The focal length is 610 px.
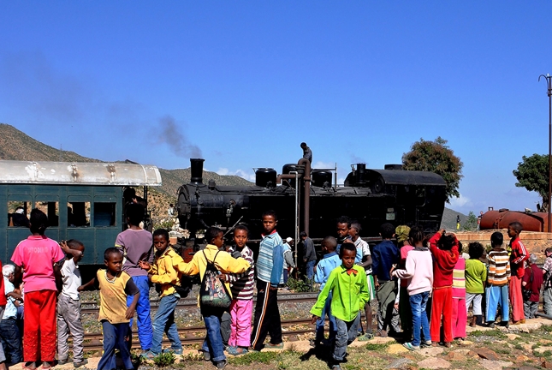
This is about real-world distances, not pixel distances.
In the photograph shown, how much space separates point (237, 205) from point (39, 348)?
10.9 meters

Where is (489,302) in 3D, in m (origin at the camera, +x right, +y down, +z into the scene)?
(3.37, 1.86, 9.67)

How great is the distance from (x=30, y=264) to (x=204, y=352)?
7.89 feet

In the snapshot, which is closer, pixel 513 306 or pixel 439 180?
pixel 513 306

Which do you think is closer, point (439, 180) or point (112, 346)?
point (112, 346)

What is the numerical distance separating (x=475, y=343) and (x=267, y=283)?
3.19m

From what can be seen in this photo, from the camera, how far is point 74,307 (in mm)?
7328

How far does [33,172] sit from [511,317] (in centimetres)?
1093

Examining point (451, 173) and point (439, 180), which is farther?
point (451, 173)

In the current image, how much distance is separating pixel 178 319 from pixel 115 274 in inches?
173

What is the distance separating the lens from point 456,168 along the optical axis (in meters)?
45.0

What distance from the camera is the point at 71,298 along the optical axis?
734cm

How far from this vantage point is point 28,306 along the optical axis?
276 inches

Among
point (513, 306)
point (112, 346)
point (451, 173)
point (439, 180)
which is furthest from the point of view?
point (451, 173)

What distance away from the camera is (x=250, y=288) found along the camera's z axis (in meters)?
7.81

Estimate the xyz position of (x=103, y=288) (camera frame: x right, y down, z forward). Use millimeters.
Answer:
(-1938, 1158, 6819)

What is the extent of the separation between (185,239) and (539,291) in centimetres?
968

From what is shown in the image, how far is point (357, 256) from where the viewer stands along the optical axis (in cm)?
914

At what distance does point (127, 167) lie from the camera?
1571cm

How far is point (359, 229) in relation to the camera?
9261 mm

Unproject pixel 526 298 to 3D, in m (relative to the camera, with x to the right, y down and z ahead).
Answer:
(4.29, 1.94, 10.48)

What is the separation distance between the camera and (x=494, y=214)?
3263 cm

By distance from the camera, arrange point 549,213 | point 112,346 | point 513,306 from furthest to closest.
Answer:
point 549,213 → point 513,306 → point 112,346
